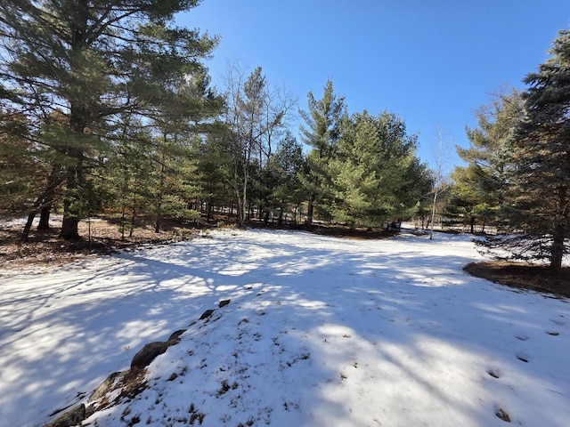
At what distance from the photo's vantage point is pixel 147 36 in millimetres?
7824

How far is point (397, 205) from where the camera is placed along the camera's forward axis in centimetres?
1667

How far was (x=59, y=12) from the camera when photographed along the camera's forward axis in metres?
6.48

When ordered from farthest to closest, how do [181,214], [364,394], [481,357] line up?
[181,214] > [481,357] > [364,394]

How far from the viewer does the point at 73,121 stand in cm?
804

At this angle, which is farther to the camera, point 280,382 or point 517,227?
point 517,227

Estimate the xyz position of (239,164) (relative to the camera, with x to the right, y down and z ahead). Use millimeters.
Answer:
(-3496, -3767, 18922)

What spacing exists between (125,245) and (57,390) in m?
7.42

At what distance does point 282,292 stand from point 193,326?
168 cm

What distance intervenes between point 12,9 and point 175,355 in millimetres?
7429

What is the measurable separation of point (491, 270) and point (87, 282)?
31.5 ft

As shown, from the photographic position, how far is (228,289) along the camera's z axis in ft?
18.6

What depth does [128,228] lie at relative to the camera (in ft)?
33.1

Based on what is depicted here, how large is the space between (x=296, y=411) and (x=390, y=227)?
23230 millimetres

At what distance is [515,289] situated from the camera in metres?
4.65

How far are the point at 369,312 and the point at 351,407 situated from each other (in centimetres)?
172

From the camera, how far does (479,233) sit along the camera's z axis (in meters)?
20.2

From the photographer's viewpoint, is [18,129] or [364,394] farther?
[18,129]

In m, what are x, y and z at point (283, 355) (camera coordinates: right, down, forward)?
(-0.01, 1.59, 2.79)

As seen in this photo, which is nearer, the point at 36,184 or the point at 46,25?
the point at 46,25

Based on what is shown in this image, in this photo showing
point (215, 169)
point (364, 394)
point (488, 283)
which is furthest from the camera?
point (215, 169)

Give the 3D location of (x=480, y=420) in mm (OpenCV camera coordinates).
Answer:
(1487, 1575, 1889)

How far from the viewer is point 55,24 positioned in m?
7.43
